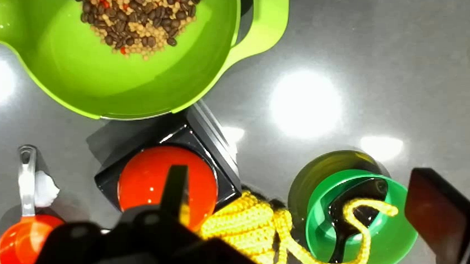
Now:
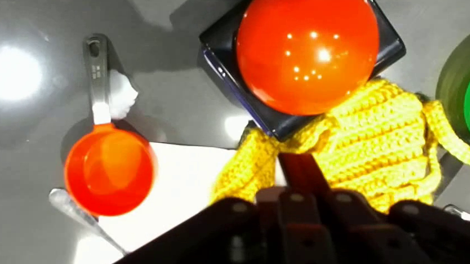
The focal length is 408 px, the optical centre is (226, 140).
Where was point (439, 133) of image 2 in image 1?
[281, 236]
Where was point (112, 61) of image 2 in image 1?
[40, 165]
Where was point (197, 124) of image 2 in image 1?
[107, 213]
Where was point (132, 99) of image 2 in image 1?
[55, 193]
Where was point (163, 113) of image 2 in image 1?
[80, 204]
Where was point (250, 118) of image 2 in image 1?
hidden
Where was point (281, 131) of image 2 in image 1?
hidden
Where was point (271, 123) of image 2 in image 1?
hidden
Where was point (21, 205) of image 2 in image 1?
out of view
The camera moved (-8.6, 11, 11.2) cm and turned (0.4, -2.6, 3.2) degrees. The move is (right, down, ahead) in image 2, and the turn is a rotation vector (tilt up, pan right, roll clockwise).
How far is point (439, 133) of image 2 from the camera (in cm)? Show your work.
In image 1: (281, 236)
Lens distortion: small
Corrected for the turn = (281, 236) rotated by (-0.4, 2.6, -3.2) degrees = (305, 236)
Parallax in x = 305 − 439 = -134 px
Pixels from centre = 305 − 226 = 79 px
Depth = (focal length × move right − pixels from centre × move ahead) ÷ parallax = (408 × (-8.6) − 79 × 11.2) ÷ (-134) = (-3508.8 − 884.8) ÷ (-134) = -4393.6 ÷ (-134) = 32.8 cm
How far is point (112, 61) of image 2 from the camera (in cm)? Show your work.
In image 1: (40, 165)
Lens distortion: small
Corrected for the turn = (40, 165) rotated by (-0.4, 2.6, -3.2) degrees = (64, 177)
Parallax in y = 177 − 61 = 116 px
Pixels from centre = 177 − 140 = 37 px
Depth = (focal length × move down − pixels from centre × move ahead) ÷ parallax = (408 × 11 − 37 × 11.2) ÷ 116 = (4488 − 414.4) ÷ 116 = 4073.6 ÷ 116 = 35.1 cm
